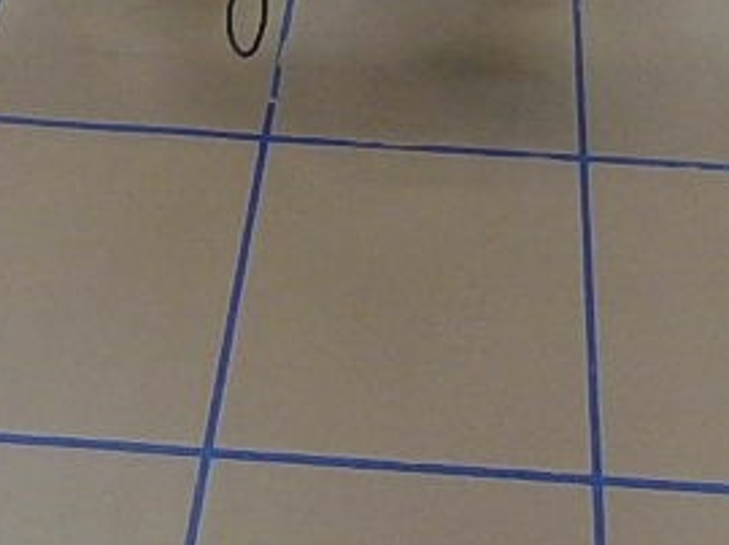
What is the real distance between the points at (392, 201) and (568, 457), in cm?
36.2
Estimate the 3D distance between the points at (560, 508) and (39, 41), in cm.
89.1
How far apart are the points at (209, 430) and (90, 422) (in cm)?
12.5
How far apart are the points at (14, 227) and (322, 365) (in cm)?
41.1
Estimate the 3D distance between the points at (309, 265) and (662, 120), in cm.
48.6
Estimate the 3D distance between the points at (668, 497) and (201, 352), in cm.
51.0
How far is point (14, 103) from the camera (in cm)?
128.3
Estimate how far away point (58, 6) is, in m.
1.385
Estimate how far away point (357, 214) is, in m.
1.185
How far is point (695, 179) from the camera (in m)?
1.219
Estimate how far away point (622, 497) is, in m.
0.997
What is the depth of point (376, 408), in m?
1.049
